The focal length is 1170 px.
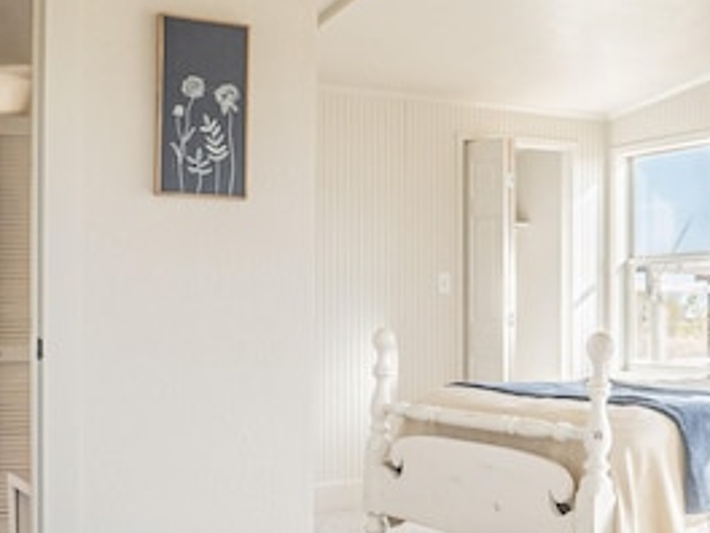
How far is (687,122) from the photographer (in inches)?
238

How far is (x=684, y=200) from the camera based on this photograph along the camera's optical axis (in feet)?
20.3

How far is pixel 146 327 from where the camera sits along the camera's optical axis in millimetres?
3092

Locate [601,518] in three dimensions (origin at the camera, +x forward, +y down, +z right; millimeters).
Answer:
(3487, 769, 753)

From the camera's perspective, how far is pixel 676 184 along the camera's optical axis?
6.26m

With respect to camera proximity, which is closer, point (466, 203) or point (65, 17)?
point (65, 17)

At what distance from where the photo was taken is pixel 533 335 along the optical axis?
670 cm

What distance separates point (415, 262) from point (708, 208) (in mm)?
1573

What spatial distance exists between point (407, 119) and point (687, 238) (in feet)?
5.33

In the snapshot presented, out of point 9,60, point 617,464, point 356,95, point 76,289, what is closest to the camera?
point 76,289

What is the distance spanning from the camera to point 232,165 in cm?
321

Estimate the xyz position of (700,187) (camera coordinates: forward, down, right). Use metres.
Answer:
(6.10, -0.43, 1.84)

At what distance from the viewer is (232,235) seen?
127 inches

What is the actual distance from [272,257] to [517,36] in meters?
2.51

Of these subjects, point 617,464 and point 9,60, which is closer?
point 617,464

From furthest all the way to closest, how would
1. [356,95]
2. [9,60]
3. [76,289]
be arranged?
1. [356,95]
2. [9,60]
3. [76,289]

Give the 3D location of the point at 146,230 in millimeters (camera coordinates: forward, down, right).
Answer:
(3103, -92, -534)

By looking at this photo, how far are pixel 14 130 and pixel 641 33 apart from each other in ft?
9.40

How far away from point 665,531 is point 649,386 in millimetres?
1144

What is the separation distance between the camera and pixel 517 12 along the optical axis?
505cm

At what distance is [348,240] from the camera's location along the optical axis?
19.6 ft

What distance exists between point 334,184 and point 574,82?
1349 mm
